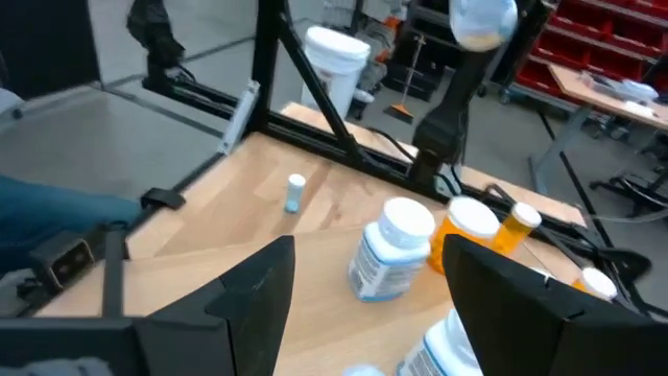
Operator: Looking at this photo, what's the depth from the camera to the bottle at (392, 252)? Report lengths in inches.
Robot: about 9.6 inches
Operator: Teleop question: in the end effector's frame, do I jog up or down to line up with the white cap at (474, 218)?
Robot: down
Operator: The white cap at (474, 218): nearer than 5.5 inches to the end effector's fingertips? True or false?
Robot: false
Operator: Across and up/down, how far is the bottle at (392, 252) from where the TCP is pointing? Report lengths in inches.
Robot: 1.2 inches to the right; 2.8 inches down
